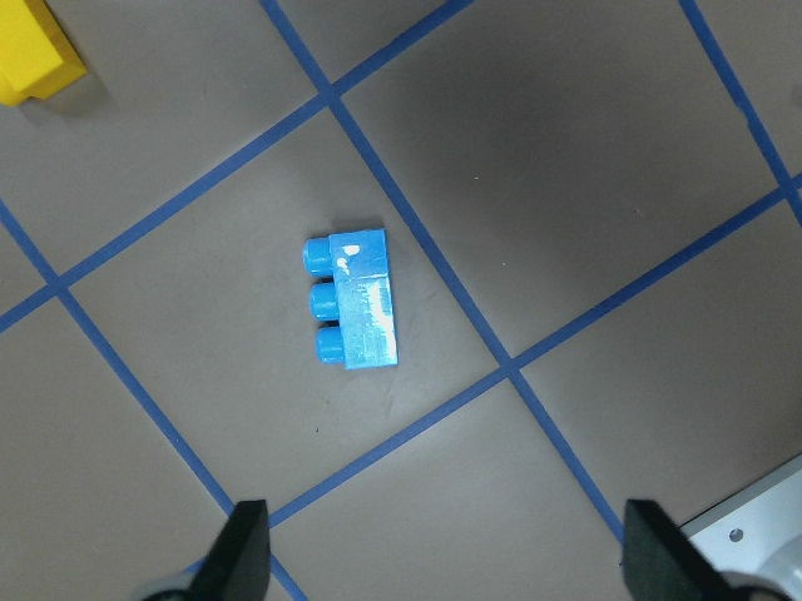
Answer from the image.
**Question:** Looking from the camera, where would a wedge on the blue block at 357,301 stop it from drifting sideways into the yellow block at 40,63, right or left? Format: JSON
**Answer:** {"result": "left"}

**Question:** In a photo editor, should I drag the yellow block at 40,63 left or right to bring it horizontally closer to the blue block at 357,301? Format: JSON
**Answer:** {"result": "right"}

